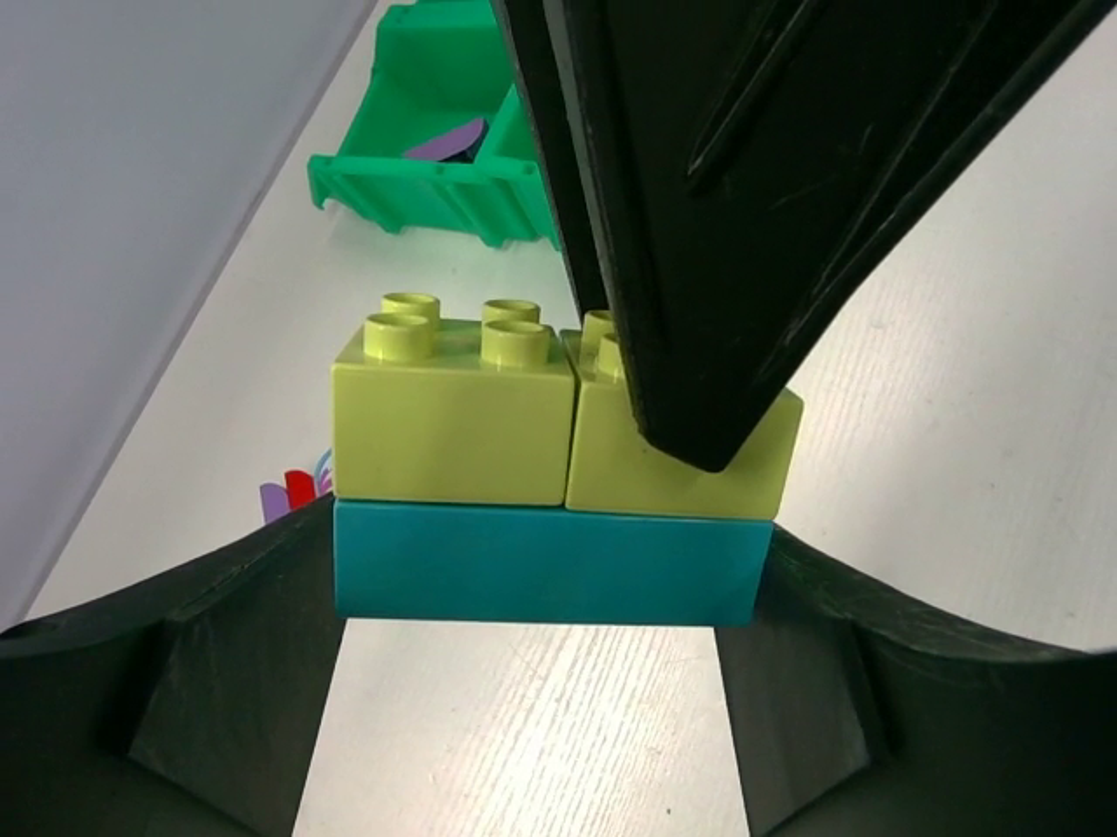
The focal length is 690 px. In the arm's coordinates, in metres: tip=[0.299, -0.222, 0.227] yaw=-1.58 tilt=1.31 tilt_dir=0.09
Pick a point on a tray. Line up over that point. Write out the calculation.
Tray: at (428, 196)
Spot straight below the gripper: (526, 506)
Gap right in the image ≈ -0.133 m
Gap up in the image ≈ 0.255 m
Image right, in the arm's axes = (cos(yaw), sin(yaw)) = (cos(-1.58), sin(-1.58)) = (-0.009, -1.000)
Image up, in the arm's axes = (-sin(yaw), cos(yaw)) = (1.000, -0.009)
Move = gap right * image right + gap up * image up = -0.133 * (-0.009, -1.000) + 0.255 * (1.000, -0.009) = (0.256, 0.131) m
Goal = tip + move = (0.299, -0.222) + (0.256, 0.131) = (0.555, -0.091) m
Length of the move = sqrt(0.256^2 + 0.131^2) = 0.288 m
Lined up before moving (within 0.02 m)? 0.288 >= 0.02, so no
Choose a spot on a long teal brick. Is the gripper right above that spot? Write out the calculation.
Long teal brick: at (550, 562)
Spot straight below the gripper: (526, 506)
Gap right in the image ≈ 0.020 m
Gap up in the image ≈ -0.022 m
Image right, in the arm's axes = (cos(yaw), sin(yaw)) = (cos(-1.58), sin(-1.58)) = (-0.009, -1.000)
Image up, in the arm's axes = (-sin(yaw), cos(yaw)) = (1.000, -0.009)
Move = gap right * image right + gap up * image up = 0.020 * (-0.009, -1.000) + (-0.022) * (1.000, -0.009) = (-0.022, -0.020) m
Goal = tip + move = (0.299, -0.222) + (-0.022, -0.020) = (0.277, -0.242) m
Length of the move = sqrt((-0.022)^2 + (-0.020)^2) = 0.030 m
Lined up (within 0.02 m)? 0.030 >= 0.02, so no
